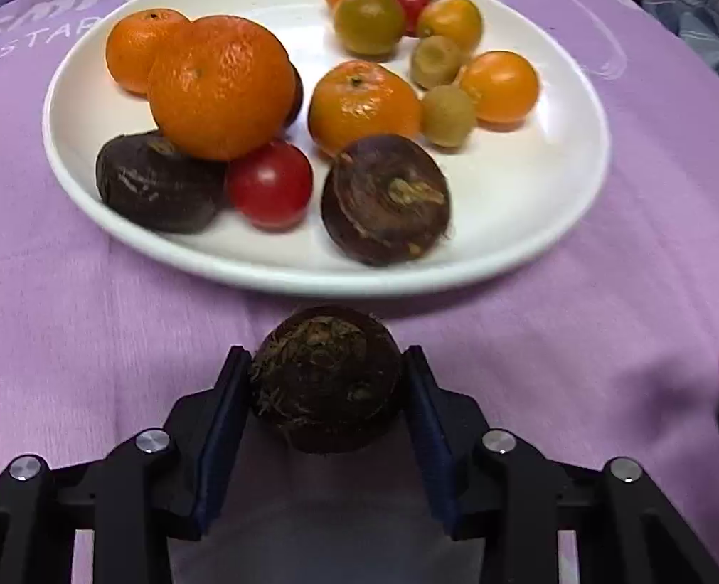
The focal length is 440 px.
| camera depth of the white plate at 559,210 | 12.6 centimetres |
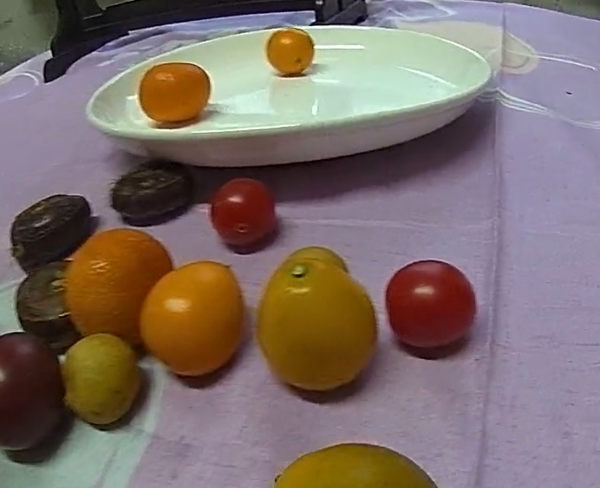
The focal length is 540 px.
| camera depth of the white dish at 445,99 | 25.4 centimetres |
